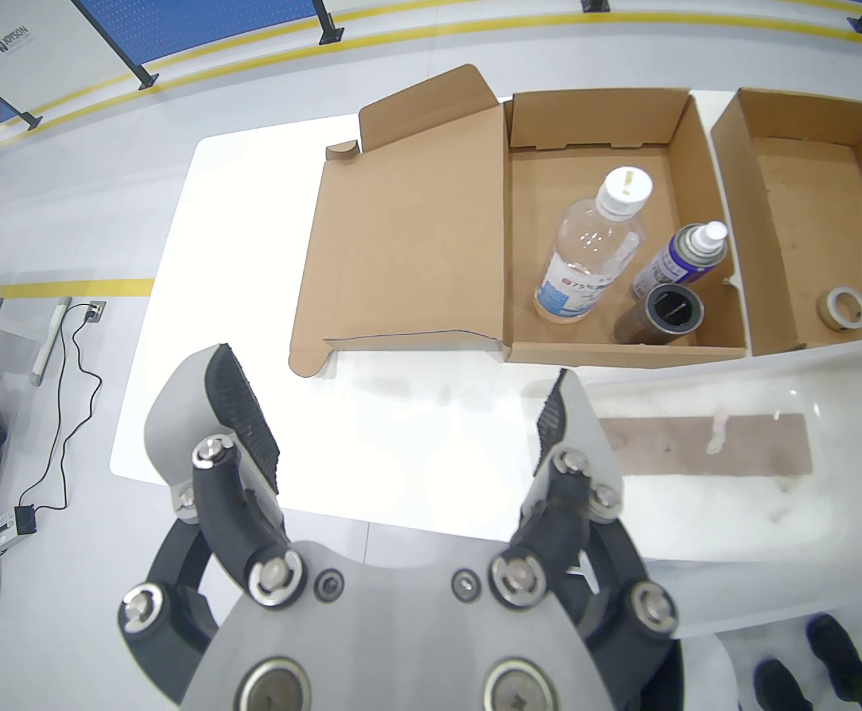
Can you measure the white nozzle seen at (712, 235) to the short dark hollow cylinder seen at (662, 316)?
79 mm

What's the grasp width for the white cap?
29 mm

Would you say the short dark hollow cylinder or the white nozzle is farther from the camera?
the short dark hollow cylinder

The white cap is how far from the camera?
201 mm

